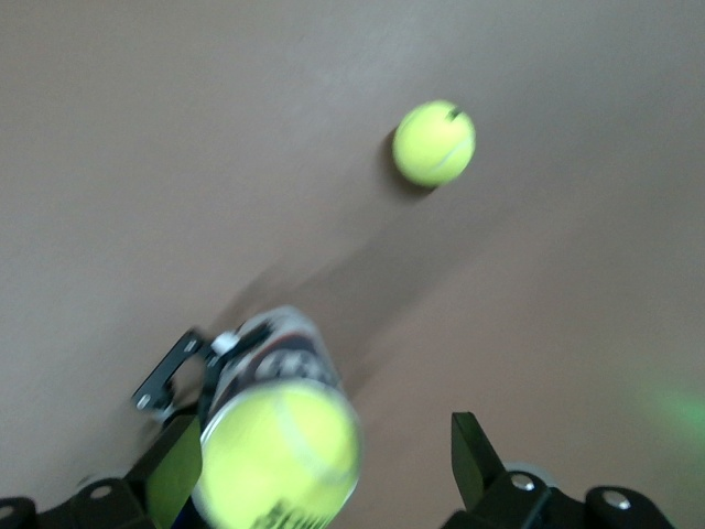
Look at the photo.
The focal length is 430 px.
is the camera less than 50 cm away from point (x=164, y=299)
Yes.
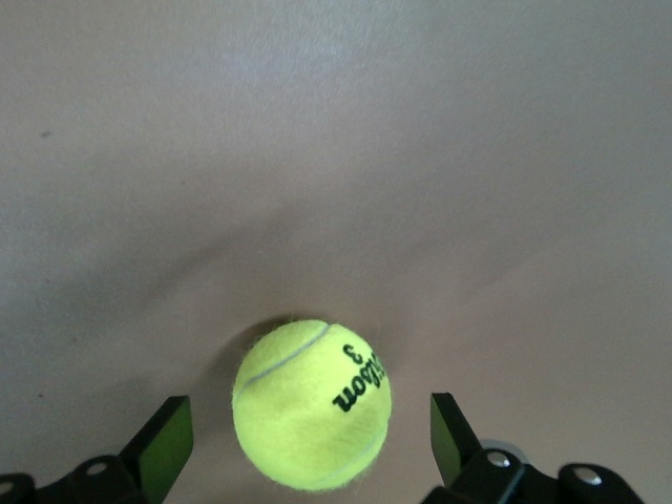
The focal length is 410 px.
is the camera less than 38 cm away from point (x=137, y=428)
Yes.
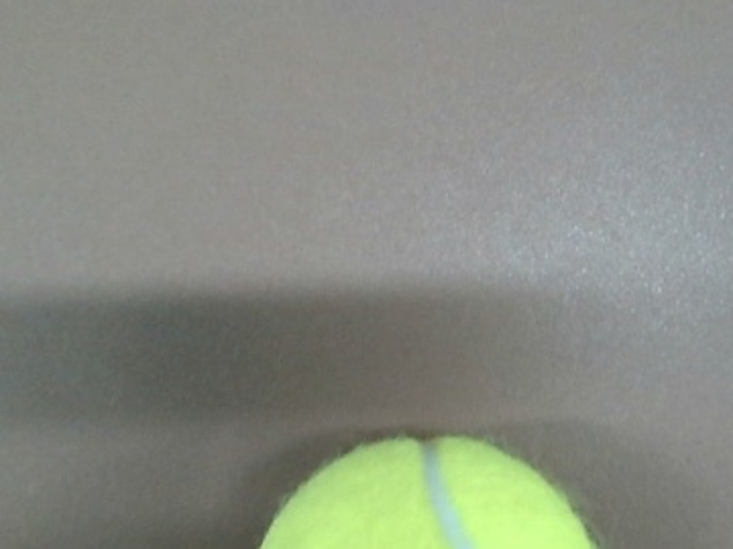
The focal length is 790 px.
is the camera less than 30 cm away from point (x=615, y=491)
Yes.
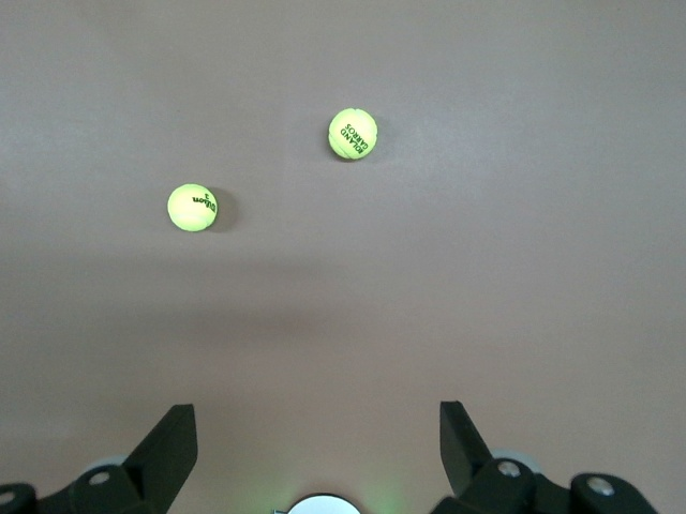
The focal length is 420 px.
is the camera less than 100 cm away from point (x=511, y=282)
Yes.
